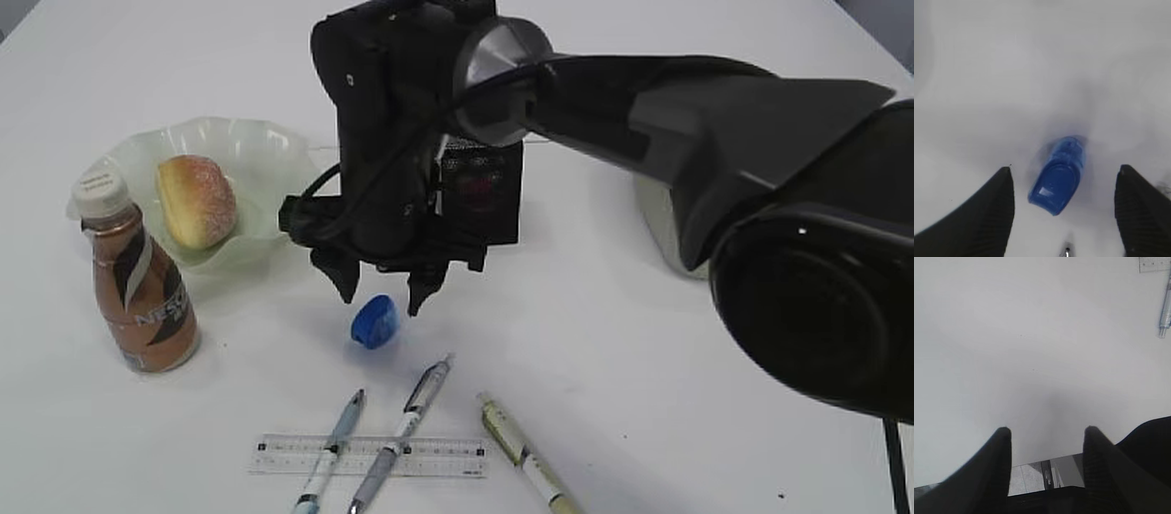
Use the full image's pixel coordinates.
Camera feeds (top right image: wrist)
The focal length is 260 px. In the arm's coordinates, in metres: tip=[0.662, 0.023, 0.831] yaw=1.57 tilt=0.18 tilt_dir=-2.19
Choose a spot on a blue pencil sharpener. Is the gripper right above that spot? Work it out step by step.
Blue pencil sharpener: pixel (1059, 174)
Going straight down, the gripper lands at: (1063, 169)
Offset right in the picture ≈ -0.002 m
Offset up in the picture ≈ -0.002 m
Picture right, in the arm's axes = (cos(yaw), sin(yaw)) = (cos(1.57), sin(1.57)) = (0.001, 1.000)
Picture up, in the arm's axes = (-sin(yaw), cos(yaw)) = (-1.000, 0.001)
Move = offset right · picture right + offset up · picture up = -0.002 · (0.001, 1.000) + (-0.002) · (-1.000, 0.001) = (0.002, -0.002) m
Target = tip + move = (0.662, 0.023) + (0.002, -0.002) = (0.664, 0.021) m
Distance to move = √(0.002² + (-0.002)²) = 0.003 m
Lined up (within 0.02 m)? 0.003 < 0.02, so yes
